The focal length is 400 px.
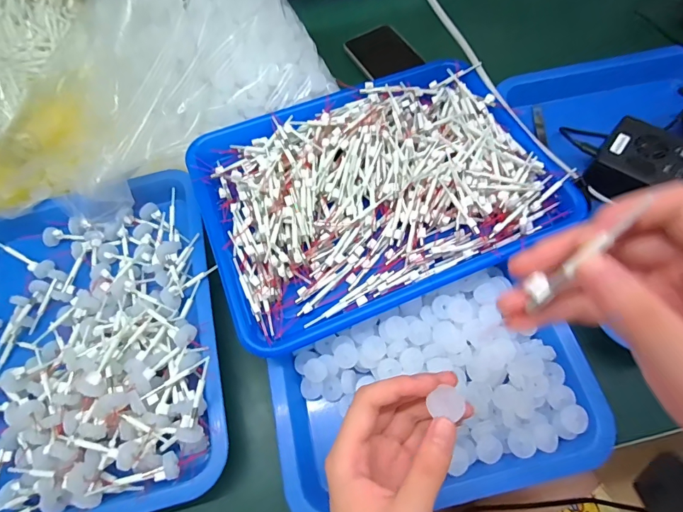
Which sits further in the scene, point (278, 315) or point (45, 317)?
point (45, 317)

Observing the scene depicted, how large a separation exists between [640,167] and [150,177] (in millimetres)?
505

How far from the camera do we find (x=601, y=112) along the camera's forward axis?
51.7 centimetres

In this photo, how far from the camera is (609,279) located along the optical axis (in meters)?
0.156

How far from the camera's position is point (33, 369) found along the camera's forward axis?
0.354 m

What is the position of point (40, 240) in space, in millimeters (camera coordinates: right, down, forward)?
(-336, -18, 446)

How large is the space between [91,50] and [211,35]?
139 mm

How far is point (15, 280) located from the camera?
436 mm

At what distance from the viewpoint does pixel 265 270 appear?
36.7 cm

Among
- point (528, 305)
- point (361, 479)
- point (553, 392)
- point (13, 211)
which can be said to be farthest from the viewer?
point (13, 211)

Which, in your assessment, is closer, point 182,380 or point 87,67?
point 182,380

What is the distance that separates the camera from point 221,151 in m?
0.418

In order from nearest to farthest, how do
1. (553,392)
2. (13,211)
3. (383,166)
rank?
(553,392)
(383,166)
(13,211)

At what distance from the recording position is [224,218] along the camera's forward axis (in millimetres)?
382

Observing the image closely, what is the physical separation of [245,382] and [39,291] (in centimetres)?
24.0

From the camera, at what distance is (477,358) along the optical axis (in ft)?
1.125

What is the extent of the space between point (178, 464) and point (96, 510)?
6.8cm

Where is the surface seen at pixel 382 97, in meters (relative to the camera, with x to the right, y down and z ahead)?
(0.045, -0.173, 0.435)

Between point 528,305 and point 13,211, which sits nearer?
point 528,305

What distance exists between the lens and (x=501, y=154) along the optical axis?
0.388m

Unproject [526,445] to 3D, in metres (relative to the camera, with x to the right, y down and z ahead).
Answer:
(0.146, 0.150, 0.317)

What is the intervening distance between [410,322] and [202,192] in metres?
0.235

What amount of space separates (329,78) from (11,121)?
13.16 inches
